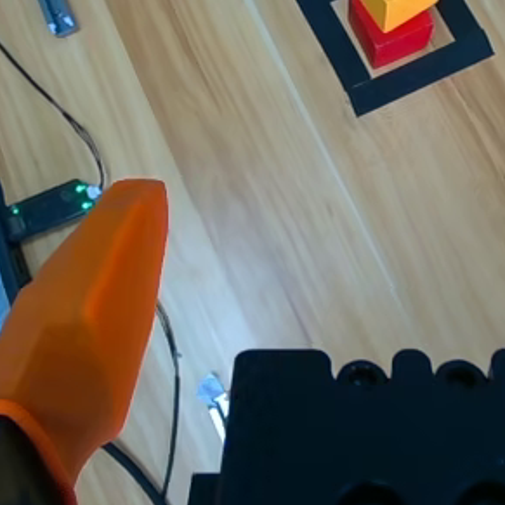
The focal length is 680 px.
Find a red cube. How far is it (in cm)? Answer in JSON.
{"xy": [410, 37], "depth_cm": 42.9}
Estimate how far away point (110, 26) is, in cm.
46.3
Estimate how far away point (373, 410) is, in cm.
7.5
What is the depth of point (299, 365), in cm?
8.1
